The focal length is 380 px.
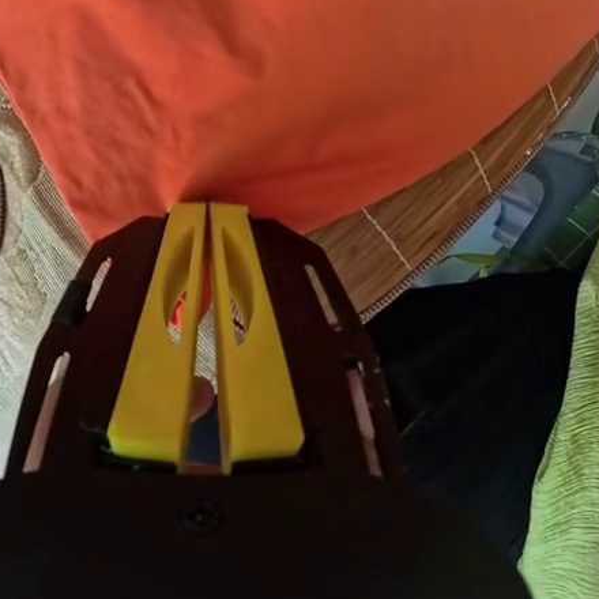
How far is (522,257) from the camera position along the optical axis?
49.5cm

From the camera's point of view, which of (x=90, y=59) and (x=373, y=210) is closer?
(x=90, y=59)

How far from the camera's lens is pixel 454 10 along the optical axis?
177mm

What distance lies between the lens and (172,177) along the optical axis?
7.34 inches

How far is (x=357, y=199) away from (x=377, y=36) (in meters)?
0.091

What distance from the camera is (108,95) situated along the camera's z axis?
0.540 ft

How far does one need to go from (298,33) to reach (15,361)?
0.276 m

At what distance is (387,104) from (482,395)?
245 millimetres

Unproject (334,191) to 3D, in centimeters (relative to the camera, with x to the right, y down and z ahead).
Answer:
(2.0, -5.7, 20.5)

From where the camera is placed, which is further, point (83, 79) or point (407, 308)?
point (407, 308)

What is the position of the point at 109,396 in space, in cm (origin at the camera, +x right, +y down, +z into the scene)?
(-3.5, 2.0, 6.7)

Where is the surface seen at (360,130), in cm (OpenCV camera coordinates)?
(3.6, -8.8, 19.4)

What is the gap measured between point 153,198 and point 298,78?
10.1cm

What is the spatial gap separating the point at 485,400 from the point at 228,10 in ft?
1.110

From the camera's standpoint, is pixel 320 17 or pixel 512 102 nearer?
pixel 320 17

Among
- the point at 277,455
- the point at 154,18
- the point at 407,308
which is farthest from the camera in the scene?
the point at 407,308

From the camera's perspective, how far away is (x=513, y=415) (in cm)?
29.8

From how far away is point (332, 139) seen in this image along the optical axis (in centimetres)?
19.4

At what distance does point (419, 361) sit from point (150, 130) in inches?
10.89

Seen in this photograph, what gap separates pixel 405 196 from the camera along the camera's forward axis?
0.220m

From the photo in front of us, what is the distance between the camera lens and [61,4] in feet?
0.452

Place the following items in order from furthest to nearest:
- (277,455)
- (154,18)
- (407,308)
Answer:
1. (407,308)
2. (154,18)
3. (277,455)

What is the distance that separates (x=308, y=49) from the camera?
175mm
